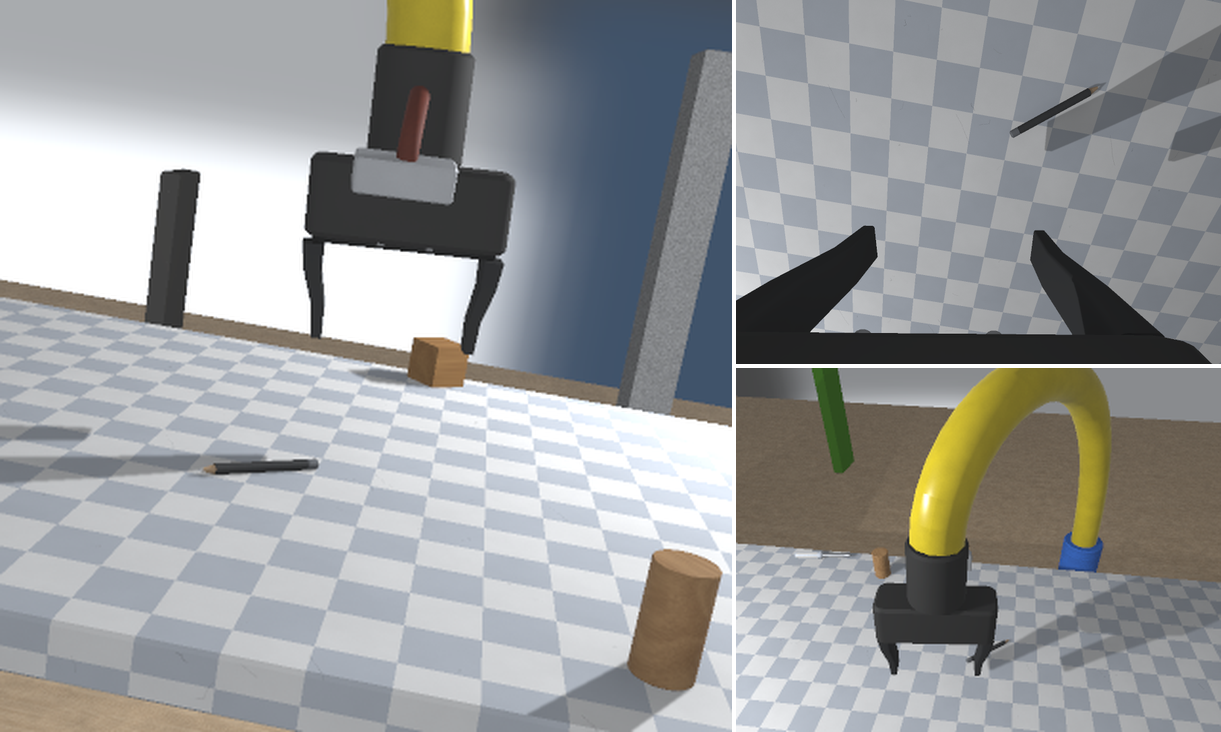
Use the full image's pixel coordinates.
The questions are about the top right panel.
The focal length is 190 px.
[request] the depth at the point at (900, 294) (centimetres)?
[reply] 23.8
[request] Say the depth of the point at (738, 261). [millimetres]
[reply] 229
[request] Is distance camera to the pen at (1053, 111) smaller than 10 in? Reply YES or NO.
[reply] YES
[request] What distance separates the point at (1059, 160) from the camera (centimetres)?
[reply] 18.8
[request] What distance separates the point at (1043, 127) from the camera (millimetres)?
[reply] 180
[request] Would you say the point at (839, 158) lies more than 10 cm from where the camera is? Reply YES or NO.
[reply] YES
